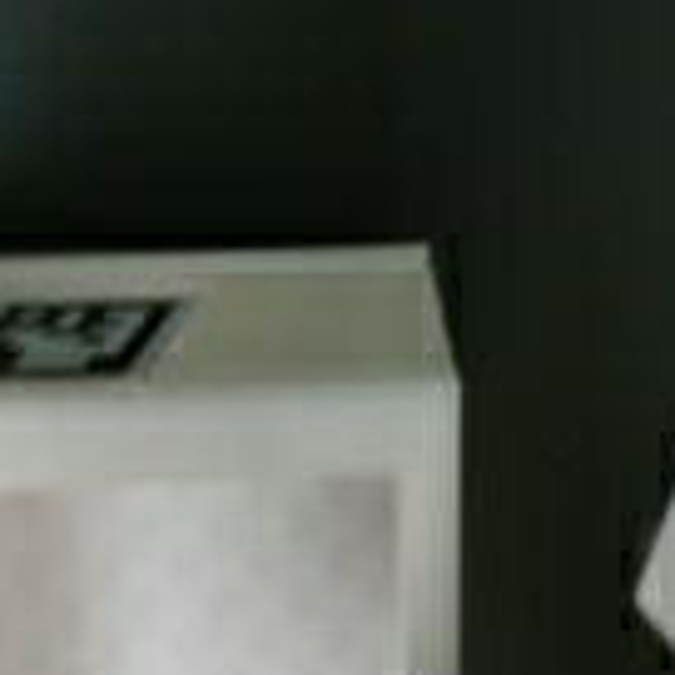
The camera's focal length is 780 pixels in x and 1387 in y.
what depth is the spot at <210, 12> at
Report lengths in cm. A rough figure will do. Digits only.
12
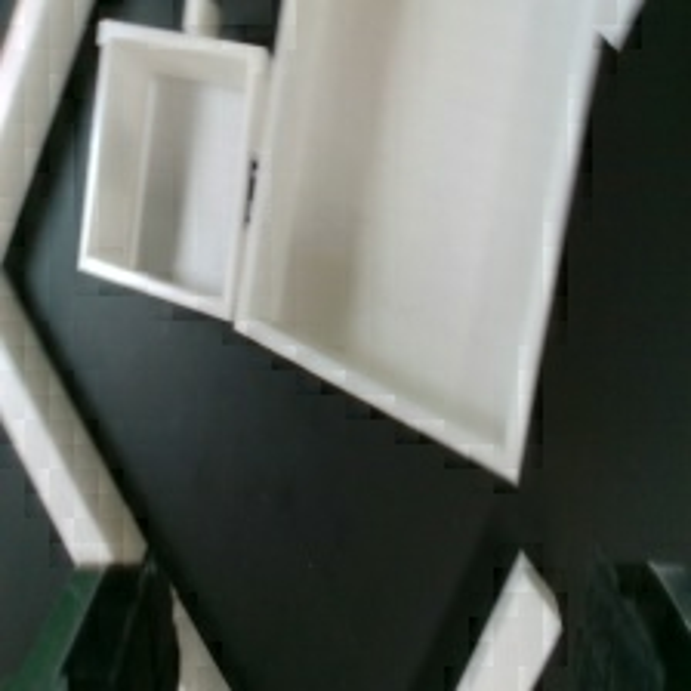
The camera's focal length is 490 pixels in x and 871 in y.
what depth is the spot at <195, 279> at
Report lengths in cm. A rough figure will do. Digits only.
32
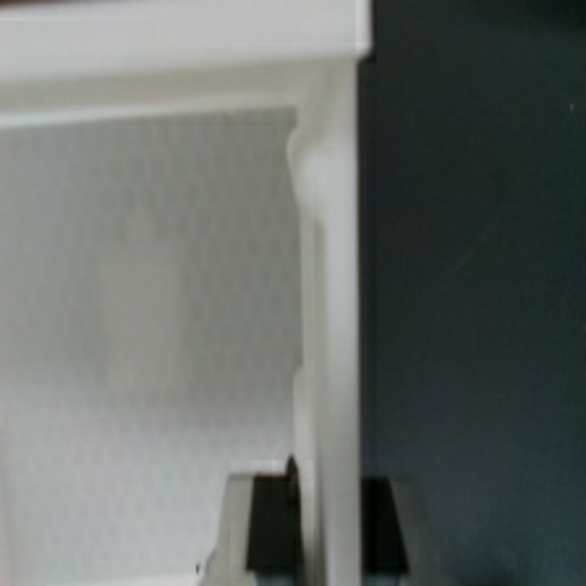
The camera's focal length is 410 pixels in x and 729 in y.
what depth is the spot at <506, 446> at
Report lengths in cm. A rough figure will do. Digits only.
14
